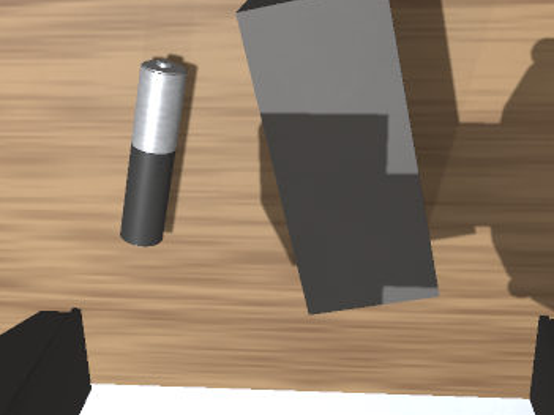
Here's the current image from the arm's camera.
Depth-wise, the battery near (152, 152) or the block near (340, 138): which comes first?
block

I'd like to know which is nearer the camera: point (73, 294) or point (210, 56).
point (210, 56)

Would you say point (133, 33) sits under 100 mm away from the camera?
no

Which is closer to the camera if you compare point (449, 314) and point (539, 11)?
point (539, 11)

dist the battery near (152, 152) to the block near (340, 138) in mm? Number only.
51

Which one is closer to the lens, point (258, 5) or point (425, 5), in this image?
point (258, 5)

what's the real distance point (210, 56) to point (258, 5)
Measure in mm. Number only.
38

